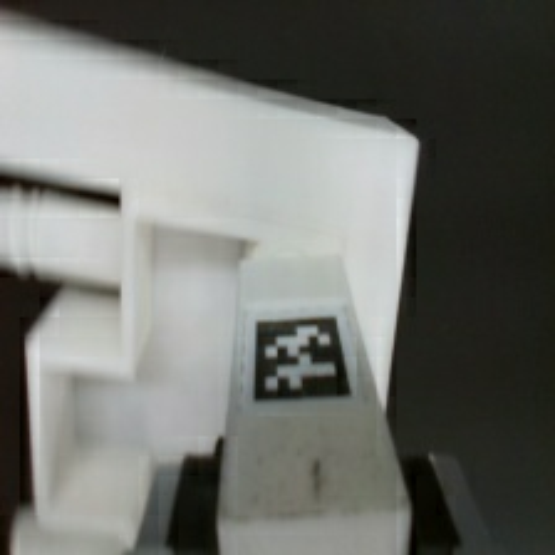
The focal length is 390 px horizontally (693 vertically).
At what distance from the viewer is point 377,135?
0.123 meters

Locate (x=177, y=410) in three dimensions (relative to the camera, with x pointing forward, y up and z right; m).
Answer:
(0.168, -0.033, -0.045)

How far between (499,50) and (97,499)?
0.180 m

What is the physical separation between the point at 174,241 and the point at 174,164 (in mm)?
35

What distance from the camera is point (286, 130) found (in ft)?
0.399

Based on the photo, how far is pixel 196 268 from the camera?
0.157 meters

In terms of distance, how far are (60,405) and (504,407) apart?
18.6 centimetres

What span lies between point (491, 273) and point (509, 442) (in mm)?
48

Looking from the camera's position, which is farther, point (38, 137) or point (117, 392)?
point (117, 392)

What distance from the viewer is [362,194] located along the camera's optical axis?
126 mm

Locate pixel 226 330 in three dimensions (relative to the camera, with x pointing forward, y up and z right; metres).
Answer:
(0.162, -0.014, -0.023)

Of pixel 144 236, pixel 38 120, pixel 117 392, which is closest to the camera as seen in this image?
pixel 38 120

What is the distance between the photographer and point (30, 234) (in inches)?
5.28

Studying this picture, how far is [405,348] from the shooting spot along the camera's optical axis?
16.9 centimetres

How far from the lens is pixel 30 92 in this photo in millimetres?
116

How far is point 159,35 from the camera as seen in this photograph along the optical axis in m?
0.141

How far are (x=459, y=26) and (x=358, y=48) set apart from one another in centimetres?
3.8

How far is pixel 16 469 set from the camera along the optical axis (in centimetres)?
16.9

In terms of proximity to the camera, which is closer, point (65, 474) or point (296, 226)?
point (296, 226)

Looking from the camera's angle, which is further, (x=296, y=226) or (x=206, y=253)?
(x=206, y=253)

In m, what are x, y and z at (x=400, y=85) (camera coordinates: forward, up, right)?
(0.149, 0.040, 0.045)

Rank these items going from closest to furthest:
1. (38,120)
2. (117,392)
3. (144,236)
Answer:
(38,120), (144,236), (117,392)
